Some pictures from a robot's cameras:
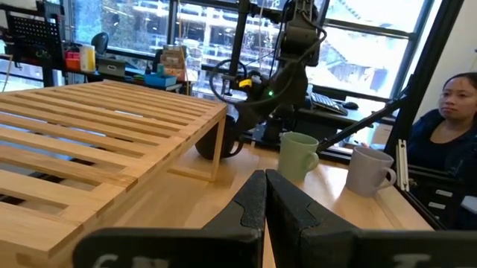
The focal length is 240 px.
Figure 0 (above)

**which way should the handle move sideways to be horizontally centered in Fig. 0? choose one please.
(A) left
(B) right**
A

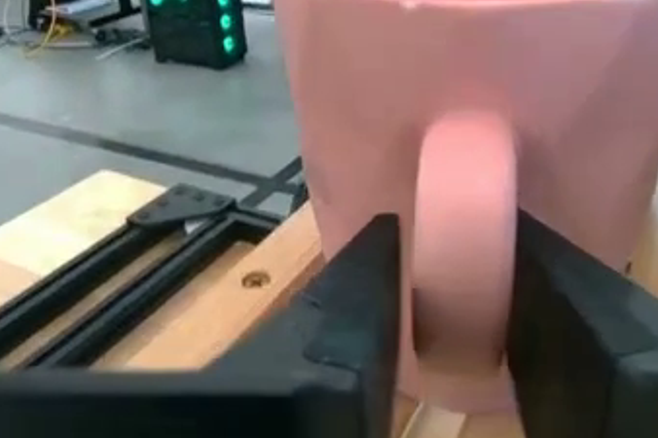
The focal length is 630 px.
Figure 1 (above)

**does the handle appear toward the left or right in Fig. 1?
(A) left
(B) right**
B

